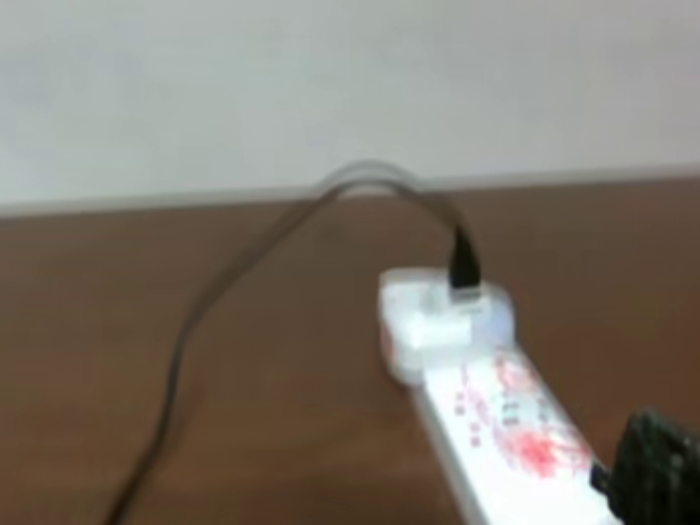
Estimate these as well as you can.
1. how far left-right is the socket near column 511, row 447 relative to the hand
right 0.115 m
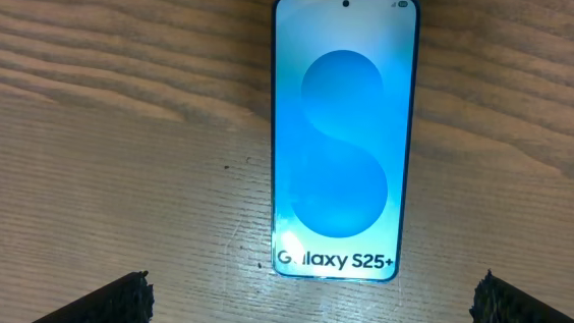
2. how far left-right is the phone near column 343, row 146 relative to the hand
right 0.015 m
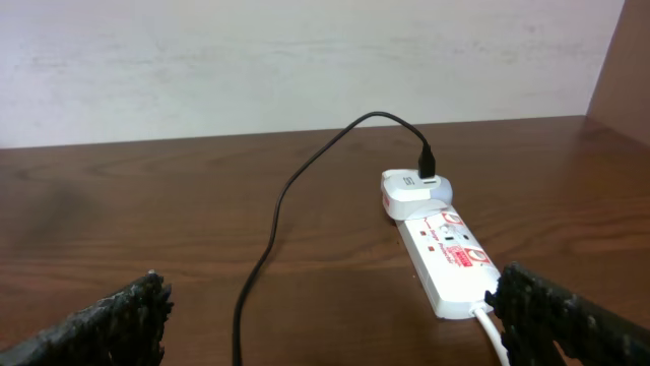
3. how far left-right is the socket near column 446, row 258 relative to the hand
right 0.112 m
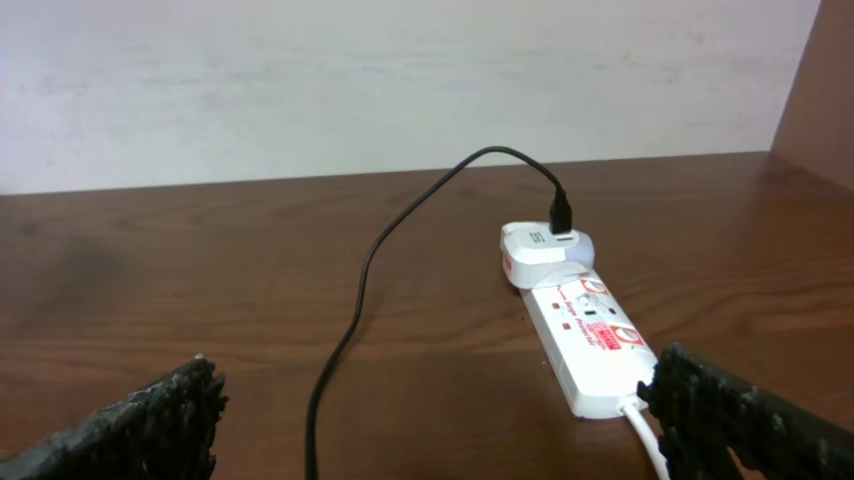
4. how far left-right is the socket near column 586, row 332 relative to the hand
right 0.113 m
